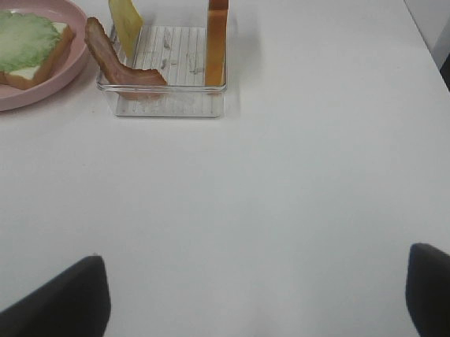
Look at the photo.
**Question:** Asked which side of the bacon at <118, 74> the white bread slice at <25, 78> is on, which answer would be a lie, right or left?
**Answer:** right

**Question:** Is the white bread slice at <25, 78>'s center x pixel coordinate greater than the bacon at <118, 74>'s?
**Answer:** no

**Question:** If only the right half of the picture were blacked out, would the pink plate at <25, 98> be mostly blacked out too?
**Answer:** no

